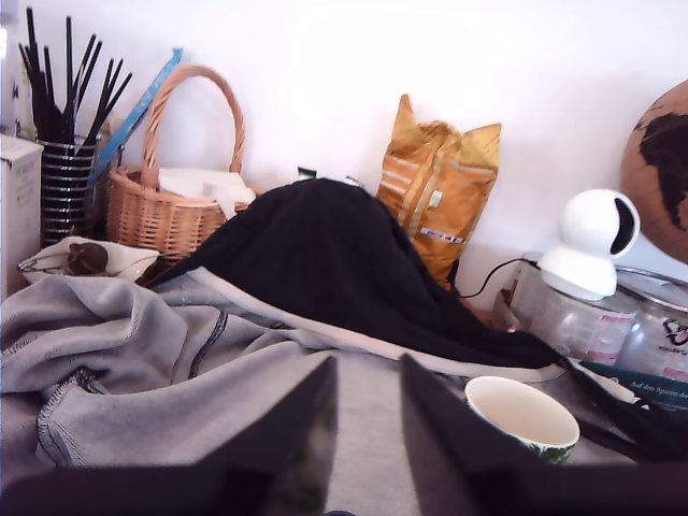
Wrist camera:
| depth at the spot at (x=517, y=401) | 0.385 metres |
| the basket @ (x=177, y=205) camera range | 0.539 metres |
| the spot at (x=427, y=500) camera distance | 0.100 metres |
